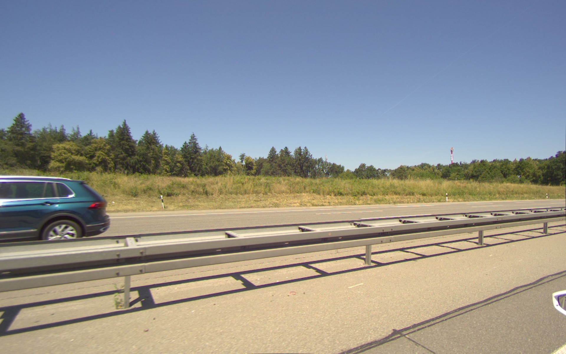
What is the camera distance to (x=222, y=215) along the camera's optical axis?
49.0 feet

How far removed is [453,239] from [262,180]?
21.5 meters

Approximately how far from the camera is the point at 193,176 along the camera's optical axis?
86.1 feet

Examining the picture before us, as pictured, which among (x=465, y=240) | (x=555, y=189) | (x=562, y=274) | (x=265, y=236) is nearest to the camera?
(x=265, y=236)

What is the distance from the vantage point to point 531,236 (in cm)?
826

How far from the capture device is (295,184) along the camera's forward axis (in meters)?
30.0

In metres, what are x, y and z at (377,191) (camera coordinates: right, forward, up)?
(11.04, 34.82, -1.46)

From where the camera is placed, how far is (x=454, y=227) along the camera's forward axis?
625 cm

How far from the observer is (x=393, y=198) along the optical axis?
113ft

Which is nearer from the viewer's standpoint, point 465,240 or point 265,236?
point 265,236

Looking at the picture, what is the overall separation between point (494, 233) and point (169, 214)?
943cm

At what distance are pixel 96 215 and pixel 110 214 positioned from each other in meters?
0.29

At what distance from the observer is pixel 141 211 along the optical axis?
7.44 metres

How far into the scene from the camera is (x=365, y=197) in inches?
1286

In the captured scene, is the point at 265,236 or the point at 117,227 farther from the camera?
the point at 117,227

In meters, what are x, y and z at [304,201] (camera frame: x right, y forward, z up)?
(1.82, 27.29, -2.03)

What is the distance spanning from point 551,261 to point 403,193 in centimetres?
3319

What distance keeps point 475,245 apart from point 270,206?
1717cm

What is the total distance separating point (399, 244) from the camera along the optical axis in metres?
6.95

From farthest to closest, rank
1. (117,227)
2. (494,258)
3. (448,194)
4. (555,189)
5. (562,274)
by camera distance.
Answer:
(555,189)
(448,194)
(117,227)
(494,258)
(562,274)

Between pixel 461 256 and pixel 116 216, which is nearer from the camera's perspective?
pixel 461 256

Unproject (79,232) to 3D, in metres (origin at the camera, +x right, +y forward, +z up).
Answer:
(-4.80, 6.77, -1.21)

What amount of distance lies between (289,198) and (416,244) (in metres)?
20.6
